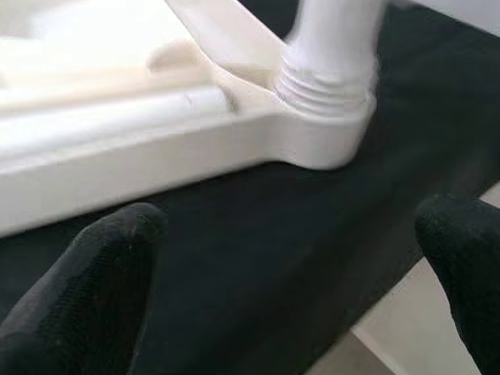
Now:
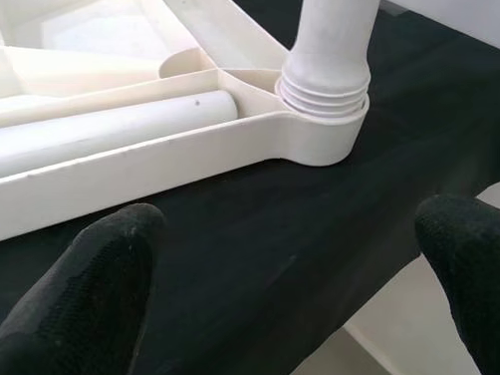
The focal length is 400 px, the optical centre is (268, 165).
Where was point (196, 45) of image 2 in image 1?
[190, 38]
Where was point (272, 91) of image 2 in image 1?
[269, 87]
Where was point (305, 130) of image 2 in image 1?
[303, 128]
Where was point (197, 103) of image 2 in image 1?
[188, 99]
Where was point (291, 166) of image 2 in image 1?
[291, 169]
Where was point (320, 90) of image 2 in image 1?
[319, 85]
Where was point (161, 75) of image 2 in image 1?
[151, 70]
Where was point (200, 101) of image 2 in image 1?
[191, 97]
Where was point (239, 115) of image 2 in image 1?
[232, 111]
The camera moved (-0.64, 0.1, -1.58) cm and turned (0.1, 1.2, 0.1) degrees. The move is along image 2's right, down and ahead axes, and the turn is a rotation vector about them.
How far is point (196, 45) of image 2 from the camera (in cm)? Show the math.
Match in image 1: (190, 38)
Lens distortion: small
Corrected for the turn = (190, 38) rotated by (-0.1, -1.2, -0.1) degrees = (181, 38)
Parallax in x = 181 - 196 = -15 px
Pixels from centre = 181 - 268 = -87 px
Depth = (focal length * move right - pixels from centre * move ahead) / parallax = (400 * (-0.64) - (-87) * (-1.58)) / (-15) = (-256 - 137.46) / (-15) = -393.46 / (-15) = 26.2 cm
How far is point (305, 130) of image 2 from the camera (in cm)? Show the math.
Match in image 1: (303, 128)
Lens distortion: small
Corrected for the turn = (303, 128) rotated by (-0.1, -1.2, -0.1) degrees = (295, 129)
Parallax in x = 295 - 305 = -10 px
Pixels from centre = 295 - 268 = 27 px
Depth = (focal length * move right - pixels from centre * move ahead) / parallax = (400 * (-0.64) - 27 * (-1.58)) / (-10) = (-256 - (-42.66)) / (-10) = -213.34 / (-10) = 21.3 cm
